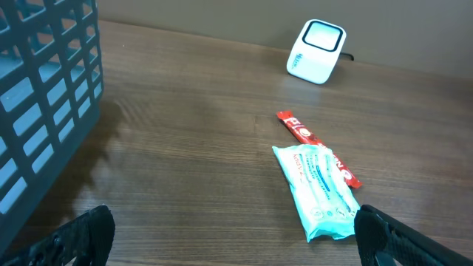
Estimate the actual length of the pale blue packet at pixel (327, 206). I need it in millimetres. 116 mm
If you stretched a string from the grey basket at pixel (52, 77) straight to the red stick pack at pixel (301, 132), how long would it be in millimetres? 297 mm
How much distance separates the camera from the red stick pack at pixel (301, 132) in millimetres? 356 mm
